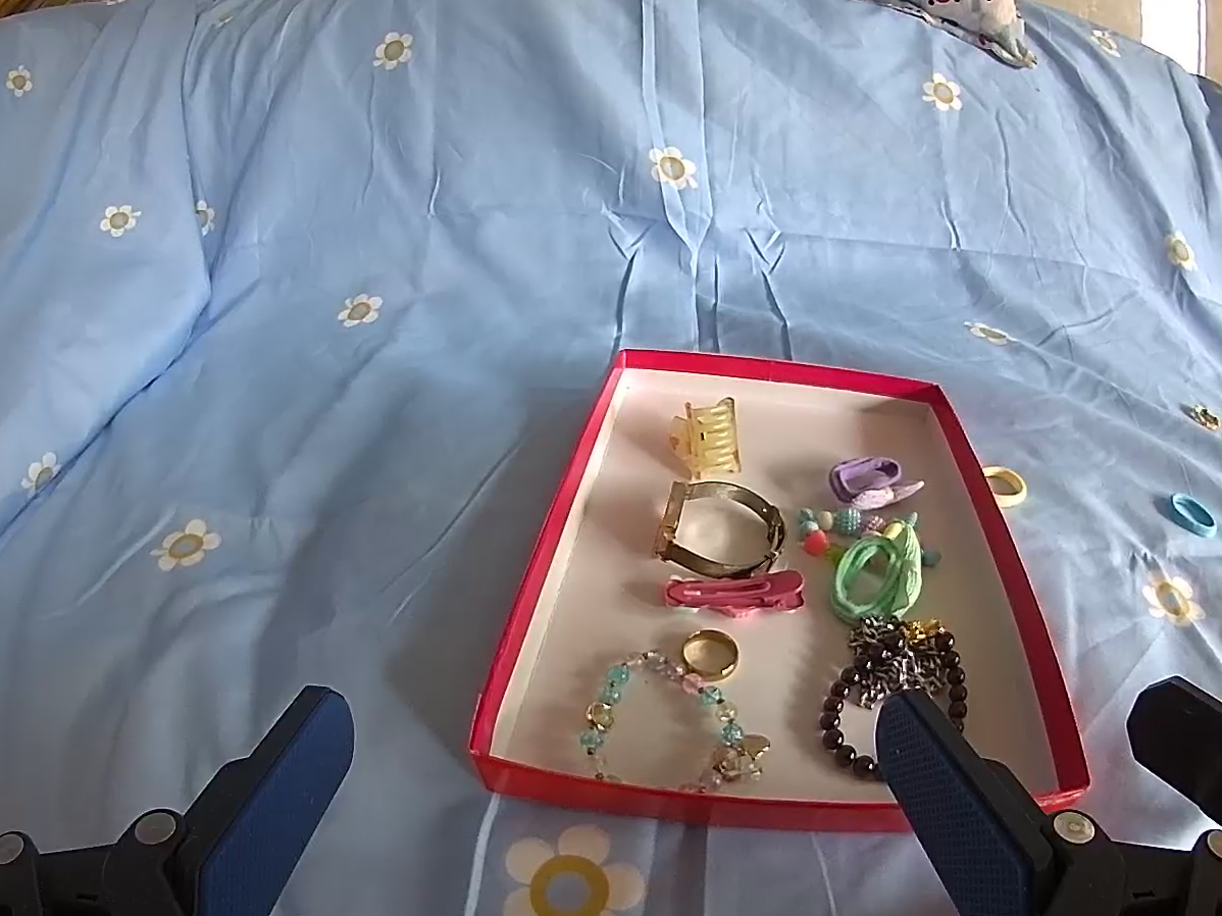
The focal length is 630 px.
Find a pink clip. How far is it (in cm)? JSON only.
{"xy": [776, 591], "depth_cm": 25.1}
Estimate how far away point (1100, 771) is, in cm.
17.2
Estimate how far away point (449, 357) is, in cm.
48.5
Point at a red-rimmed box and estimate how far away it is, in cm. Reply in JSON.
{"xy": [590, 605], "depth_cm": 26.5}
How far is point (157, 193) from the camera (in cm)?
52.5
